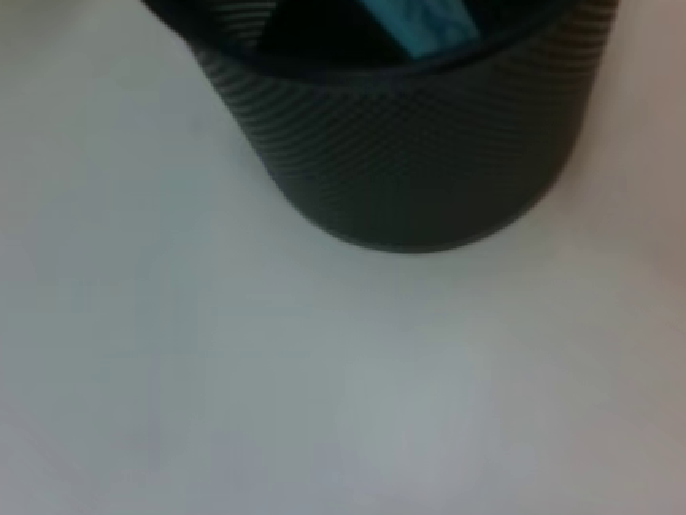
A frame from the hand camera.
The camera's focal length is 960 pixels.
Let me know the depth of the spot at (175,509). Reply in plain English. The spot at (175,509) sits about 217 mm away.
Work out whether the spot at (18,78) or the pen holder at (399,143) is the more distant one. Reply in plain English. The spot at (18,78) is deeper.
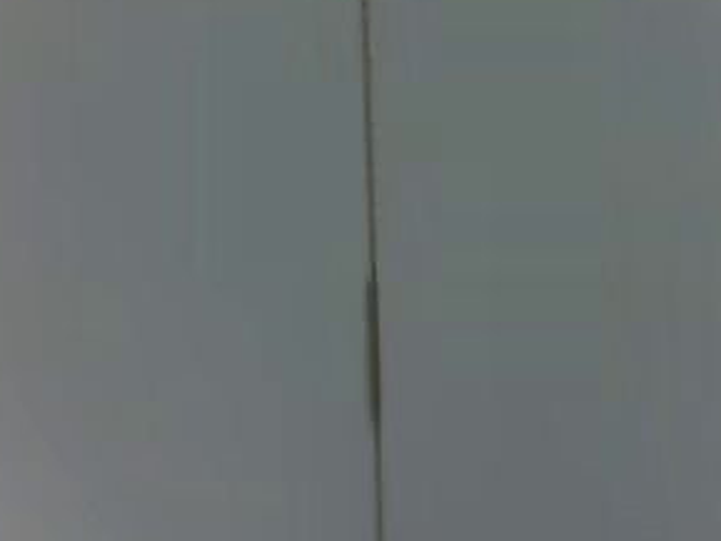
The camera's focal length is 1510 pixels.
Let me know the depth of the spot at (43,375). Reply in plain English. The spot at (43,375) sits about 629 mm away.
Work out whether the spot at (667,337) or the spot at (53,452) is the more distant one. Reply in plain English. The spot at (53,452) is deeper.
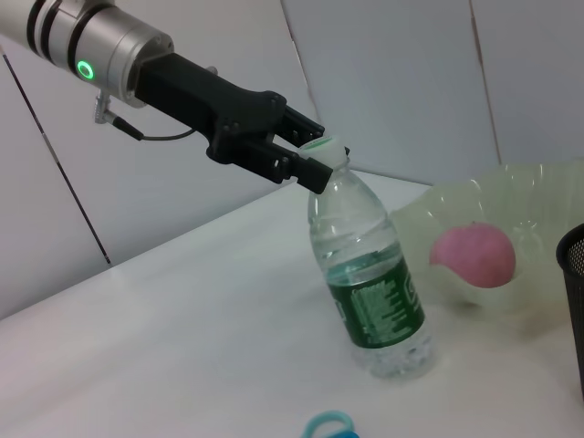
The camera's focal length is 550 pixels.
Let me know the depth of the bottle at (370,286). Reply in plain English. The bottle at (370,286) sits about 382 mm away.
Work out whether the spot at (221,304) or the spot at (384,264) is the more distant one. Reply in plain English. The spot at (221,304) is deeper.
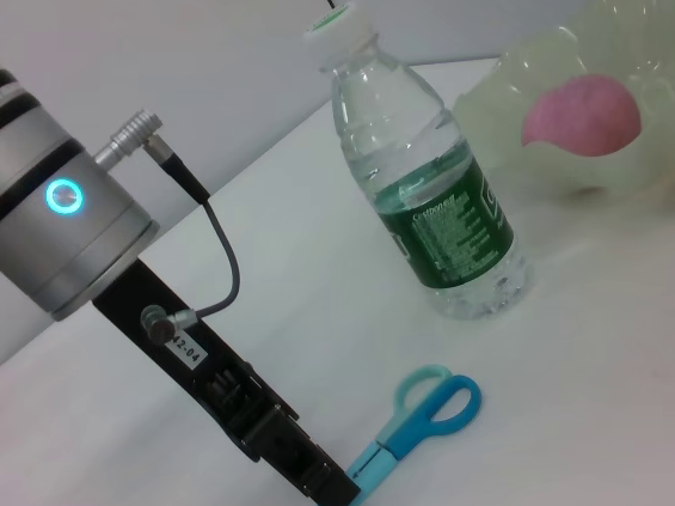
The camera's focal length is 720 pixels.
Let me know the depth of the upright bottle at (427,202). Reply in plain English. The upright bottle at (427,202) sits about 365 mm away.
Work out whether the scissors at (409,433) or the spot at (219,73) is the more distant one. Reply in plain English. The spot at (219,73) is deeper.
